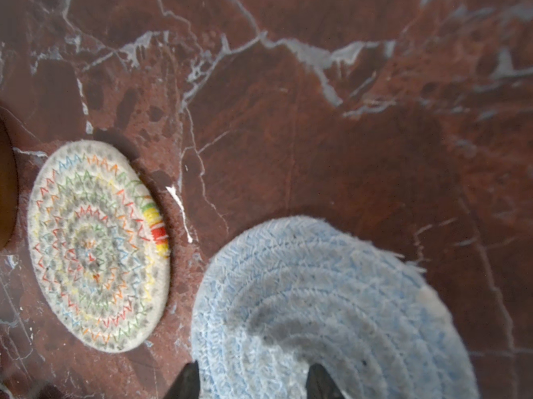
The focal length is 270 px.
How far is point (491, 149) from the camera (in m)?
0.08
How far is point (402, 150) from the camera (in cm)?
8.7
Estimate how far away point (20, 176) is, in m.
0.17
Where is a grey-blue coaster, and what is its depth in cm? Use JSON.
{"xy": [332, 312], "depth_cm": 9.6}
